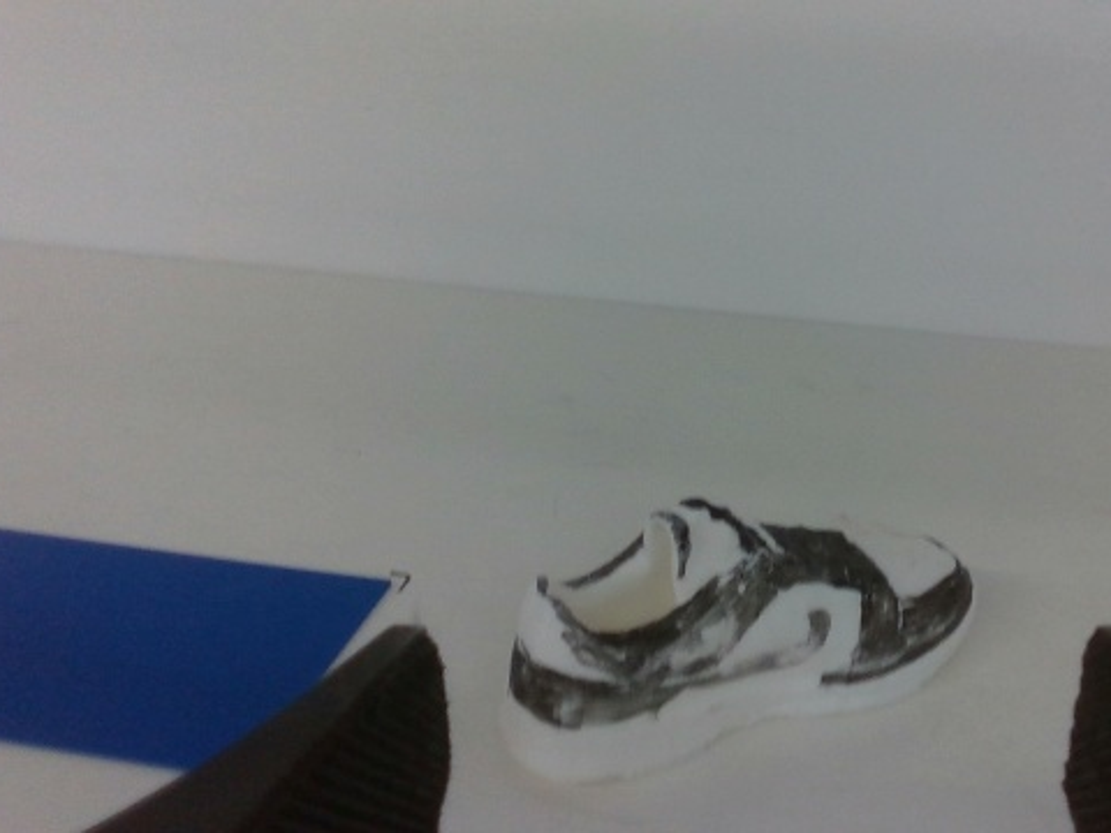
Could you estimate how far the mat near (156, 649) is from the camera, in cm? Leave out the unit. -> 37
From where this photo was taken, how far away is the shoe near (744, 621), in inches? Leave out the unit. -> 13
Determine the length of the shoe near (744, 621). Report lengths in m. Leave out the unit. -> 0.16
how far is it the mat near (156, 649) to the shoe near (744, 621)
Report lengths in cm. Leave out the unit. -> 21
